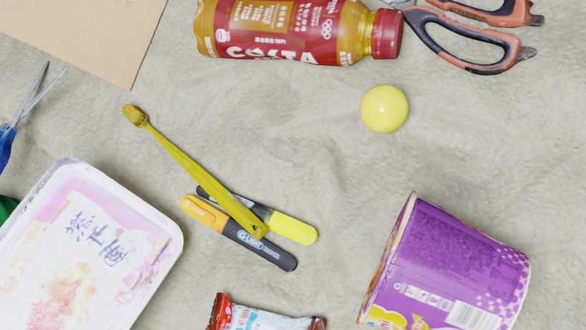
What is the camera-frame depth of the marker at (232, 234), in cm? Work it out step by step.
Edges: (181, 198), (296, 267)
Physical span across the line of sight ≈ 12.0 cm
Span in pixels = sqrt((296 - 181)^2 + (267 - 198)^2) = 134 px
Focal length ≈ 660 px
Distance from the camera = focal length * physical span / span in pixels = 660 * 12.0 / 134 = 59.1 cm
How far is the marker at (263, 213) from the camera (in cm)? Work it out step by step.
Edges: (198, 186), (317, 240)
Physical span across the line of sight ≈ 11.7 cm
Span in pixels = sqrt((317 - 198)^2 + (240 - 186)^2) = 131 px
Distance from the camera = focal length * physical span / span in pixels = 660 * 11.7 / 131 = 58.9 cm
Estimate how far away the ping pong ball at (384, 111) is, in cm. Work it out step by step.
Edges: (359, 108), (409, 108)
Physical span across the line of sight ≈ 4.2 cm
Span in pixels = 409 - 359 = 50 px
Distance from the camera = focal length * physical span / span in pixels = 660 * 4.2 / 50 = 55.4 cm
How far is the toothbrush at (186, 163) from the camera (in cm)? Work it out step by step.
Edges: (123, 105), (264, 235)
Physical span across the line of sight ≈ 17.4 cm
Span in pixels = sqrt((264 - 123)^2 + (235 - 105)^2) = 192 px
Distance from the camera = focal length * physical span / span in pixels = 660 * 17.4 / 192 = 59.8 cm
